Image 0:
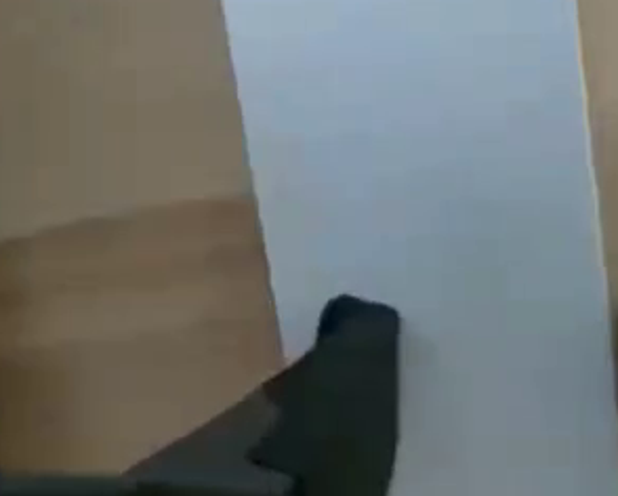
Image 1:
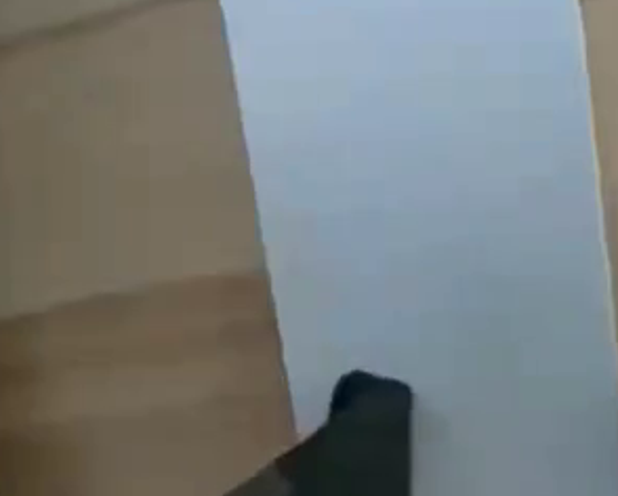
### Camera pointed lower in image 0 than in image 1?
yes

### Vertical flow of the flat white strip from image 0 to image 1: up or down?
down

